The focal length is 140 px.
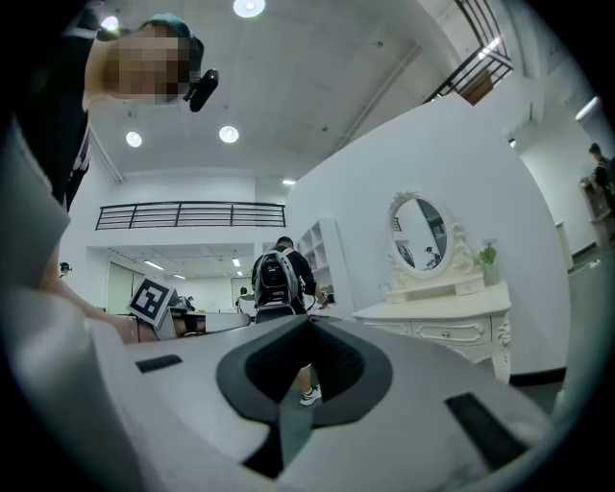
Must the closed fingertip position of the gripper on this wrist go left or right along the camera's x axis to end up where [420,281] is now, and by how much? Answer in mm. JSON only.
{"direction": "right", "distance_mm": 868}

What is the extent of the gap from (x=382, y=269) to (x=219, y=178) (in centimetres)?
521.3

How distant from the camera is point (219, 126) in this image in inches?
131.09

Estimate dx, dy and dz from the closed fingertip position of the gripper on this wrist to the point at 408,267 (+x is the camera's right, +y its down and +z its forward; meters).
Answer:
(0.817, 0.152, 0.918)

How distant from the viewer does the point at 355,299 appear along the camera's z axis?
167.1 cm

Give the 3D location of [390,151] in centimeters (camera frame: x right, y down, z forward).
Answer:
(79.5, -88.0, 115.7)

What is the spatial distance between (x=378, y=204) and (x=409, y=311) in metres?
1.03

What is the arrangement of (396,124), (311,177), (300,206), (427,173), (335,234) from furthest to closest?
(300,206) → (311,177) → (335,234) → (396,124) → (427,173)

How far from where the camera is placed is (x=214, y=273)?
5.13m

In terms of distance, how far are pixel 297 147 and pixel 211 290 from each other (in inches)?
256.48

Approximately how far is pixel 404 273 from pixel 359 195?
979 mm

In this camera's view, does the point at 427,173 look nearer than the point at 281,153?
Yes

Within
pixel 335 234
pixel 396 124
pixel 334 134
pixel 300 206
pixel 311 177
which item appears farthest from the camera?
pixel 334 134

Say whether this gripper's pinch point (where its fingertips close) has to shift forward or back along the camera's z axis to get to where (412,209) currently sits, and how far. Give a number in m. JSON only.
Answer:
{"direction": "forward", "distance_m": 0.917}

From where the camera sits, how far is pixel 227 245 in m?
3.56

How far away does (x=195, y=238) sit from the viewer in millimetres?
3178

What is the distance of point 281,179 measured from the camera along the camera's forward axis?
5.07 metres

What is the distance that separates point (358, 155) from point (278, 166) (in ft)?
13.44

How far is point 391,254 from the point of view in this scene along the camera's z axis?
46.18 inches

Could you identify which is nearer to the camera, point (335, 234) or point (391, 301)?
point (391, 301)

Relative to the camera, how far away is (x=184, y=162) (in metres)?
3.51

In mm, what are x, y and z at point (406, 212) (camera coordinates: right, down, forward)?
(831, -248, 1075)

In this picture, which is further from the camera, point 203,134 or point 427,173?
point 203,134

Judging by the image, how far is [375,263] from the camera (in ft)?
4.60

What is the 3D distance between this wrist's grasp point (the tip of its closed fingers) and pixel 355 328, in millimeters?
44

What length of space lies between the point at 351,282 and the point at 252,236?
292.0 centimetres

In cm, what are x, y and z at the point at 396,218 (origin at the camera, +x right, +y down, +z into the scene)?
(78.3, -21.1, 116.7)
